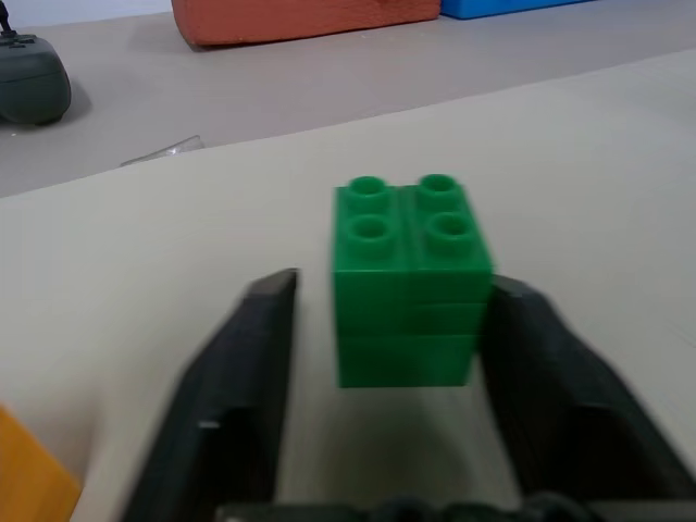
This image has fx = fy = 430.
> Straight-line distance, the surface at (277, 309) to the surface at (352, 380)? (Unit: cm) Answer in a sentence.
I'd say 2.6cm.
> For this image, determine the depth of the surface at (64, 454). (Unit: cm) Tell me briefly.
8.9cm or so.
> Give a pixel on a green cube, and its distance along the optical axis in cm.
(409, 284), 7.9cm
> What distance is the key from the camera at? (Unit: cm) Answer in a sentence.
I don't see a key.
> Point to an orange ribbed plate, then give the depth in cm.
No orange ribbed plate in view, so I can't say.
